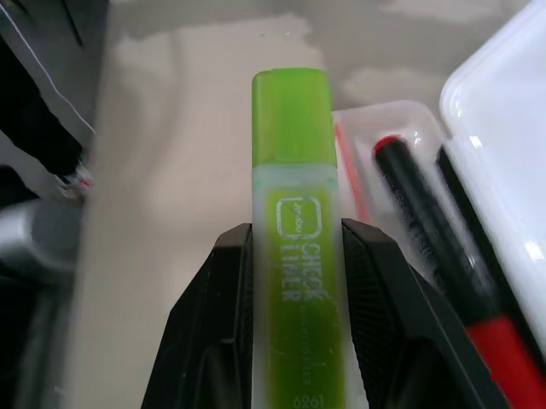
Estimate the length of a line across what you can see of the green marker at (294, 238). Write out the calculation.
True size ≈ 2.2 cm
Edges: (254, 238), (340, 238)
Apparent size = 340 − 254 = 86 px
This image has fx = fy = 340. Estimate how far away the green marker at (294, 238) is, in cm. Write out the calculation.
Distance from the camera = focal length × true size / apparent size = 340 × 2.2 / 86 = 8.7 cm
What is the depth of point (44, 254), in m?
0.321
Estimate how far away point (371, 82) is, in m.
0.217
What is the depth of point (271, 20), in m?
0.261
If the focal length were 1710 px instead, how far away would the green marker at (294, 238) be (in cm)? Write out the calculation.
Distance from the camera = focal length × true size / apparent size = 1710 × 2.2 / 86 = 43.7 cm
